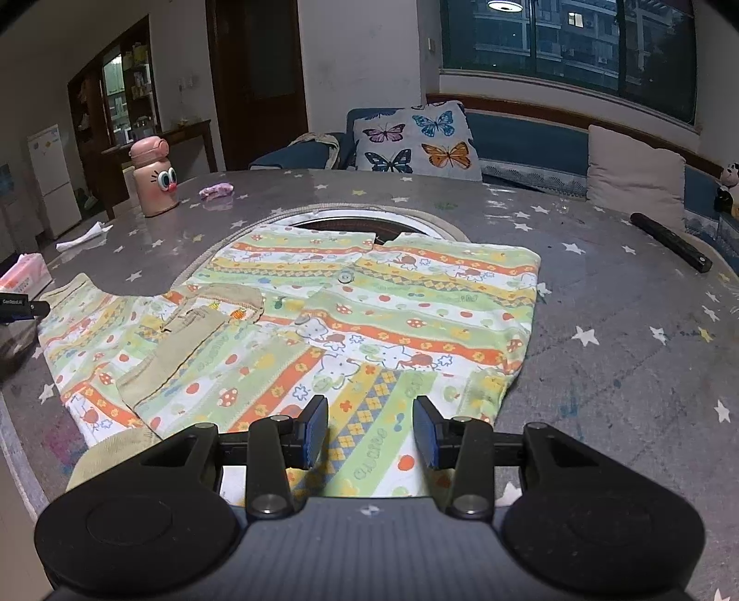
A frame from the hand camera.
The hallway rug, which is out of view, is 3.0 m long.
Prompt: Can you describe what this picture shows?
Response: A colourful patterned shirt lies spread out on a grey table in a living room, with a black gripper in the foreground and a pink bottle, a remote and a blue sofa with cushions beyond.

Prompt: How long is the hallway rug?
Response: 3.0 m

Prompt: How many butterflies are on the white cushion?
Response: Four

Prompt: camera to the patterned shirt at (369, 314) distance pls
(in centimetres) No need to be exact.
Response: Around 27 cm

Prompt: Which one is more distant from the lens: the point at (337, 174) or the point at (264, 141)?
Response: The point at (264, 141)

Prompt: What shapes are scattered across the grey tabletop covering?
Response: Stars

